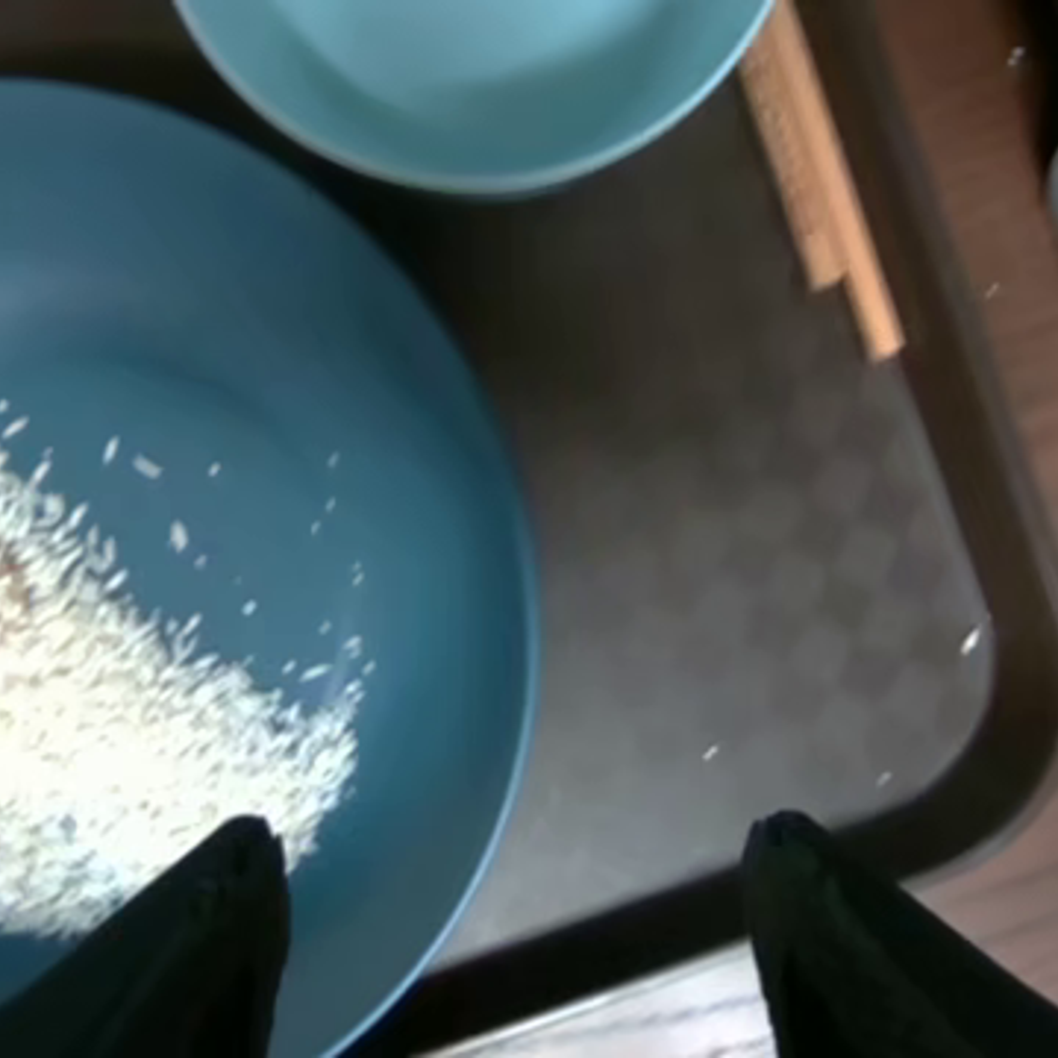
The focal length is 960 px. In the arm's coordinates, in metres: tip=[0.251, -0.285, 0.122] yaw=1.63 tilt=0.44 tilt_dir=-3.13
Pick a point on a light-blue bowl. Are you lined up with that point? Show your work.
Light-blue bowl: pixel (477, 98)
Where the gripper would land: (492, 699)
Gap right in the image: about -0.004 m
Gap up in the image: about 0.128 m
Image right, in the arm's axes = (cos(yaw), sin(yaw)) = (cos(1.63), sin(1.63)) = (-0.059, 0.998)
Image up, in the arm's axes = (-sin(yaw), cos(yaw)) = (-0.998, -0.059)
Move = gap right * image right + gap up * image up = -0.004 * (-0.059, 0.998) + 0.128 * (-0.998, -0.059) = (-0.128, -0.012) m
Goal = tip + move = (0.251, -0.285) + (-0.128, -0.012) = (0.123, -0.297) m
Length of the move = sqrt((-0.128)^2 + (-0.012)^2) = 0.129 m
Lined up (within 0.02 m)? 0.129 >= 0.02, so no
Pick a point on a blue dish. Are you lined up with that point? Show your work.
Blue dish: pixel (13, 224)
Where the gripper would land: (492, 699)
Gap right in the image: about -0.100 m
Gap up in the image: about 0.094 m
Image right, in the arm's axes = (cos(yaw), sin(yaw)) = (cos(1.63), sin(1.63)) = (-0.059, 0.998)
Image up, in the arm's axes = (-sin(yaw), cos(yaw)) = (-0.998, -0.059)
Move = gap right * image right + gap up * image up = -0.100 * (-0.059, 0.998) + 0.094 * (-0.998, -0.059) = (-0.088, -0.105) m
Goal = tip + move = (0.251, -0.285) + (-0.088, -0.105) = (0.163, -0.390) m
Length of the move = sqrt((-0.088)^2 + (-0.105)^2) = 0.137 m
Lined up (within 0.02 m)? 0.137 >= 0.02, so no
